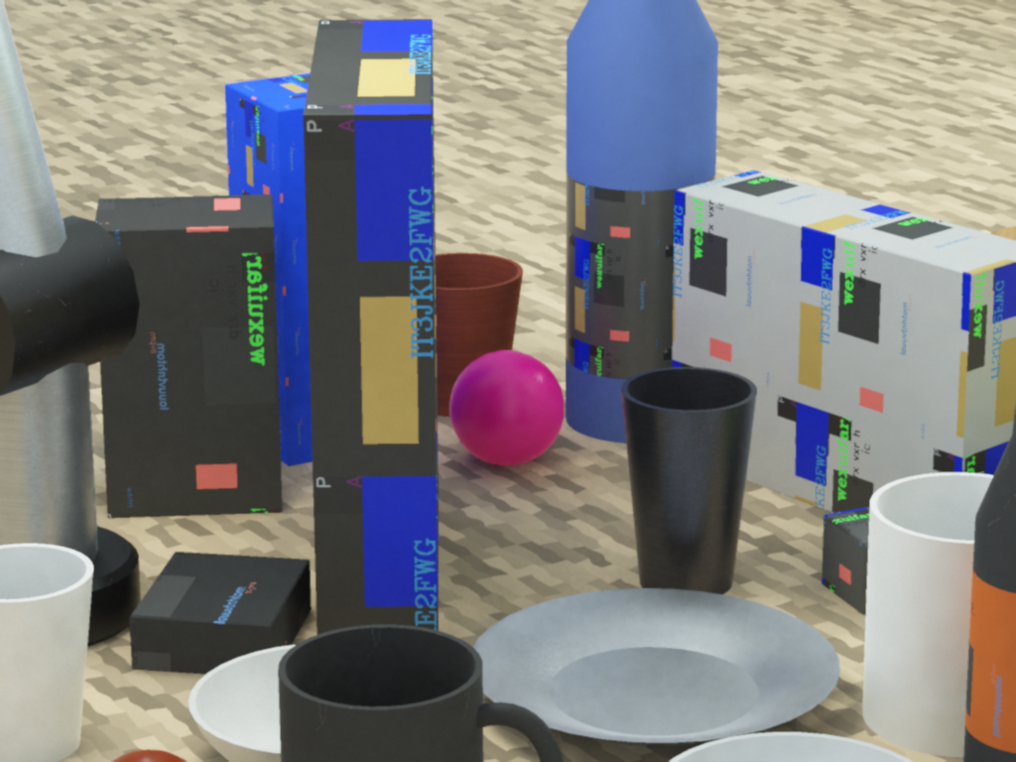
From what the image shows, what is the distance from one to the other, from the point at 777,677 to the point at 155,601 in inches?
12.22

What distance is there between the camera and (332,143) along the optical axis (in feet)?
4.847

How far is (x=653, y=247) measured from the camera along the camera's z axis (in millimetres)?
1808

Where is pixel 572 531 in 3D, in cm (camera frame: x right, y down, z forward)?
(3.6, 8.3, 171.9)

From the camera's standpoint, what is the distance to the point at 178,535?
171.6cm

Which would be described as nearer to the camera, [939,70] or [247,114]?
[247,114]

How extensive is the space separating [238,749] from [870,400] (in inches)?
18.35

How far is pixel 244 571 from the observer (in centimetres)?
159.3

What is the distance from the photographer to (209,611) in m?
1.544

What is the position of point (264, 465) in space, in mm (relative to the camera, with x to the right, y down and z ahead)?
(-135, 47, 1736)

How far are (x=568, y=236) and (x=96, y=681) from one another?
0.451 metres

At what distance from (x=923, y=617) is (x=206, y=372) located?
466 mm

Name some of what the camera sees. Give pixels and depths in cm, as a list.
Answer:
- box (372, 322): 150.7 cm
- cup (688, 473): 159.6 cm

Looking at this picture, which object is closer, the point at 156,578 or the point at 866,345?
the point at 156,578

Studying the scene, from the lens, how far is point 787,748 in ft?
4.587

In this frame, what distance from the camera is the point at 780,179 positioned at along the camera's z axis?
1800mm

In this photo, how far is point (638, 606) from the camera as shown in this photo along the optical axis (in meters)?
1.583

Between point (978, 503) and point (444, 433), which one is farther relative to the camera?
point (444, 433)
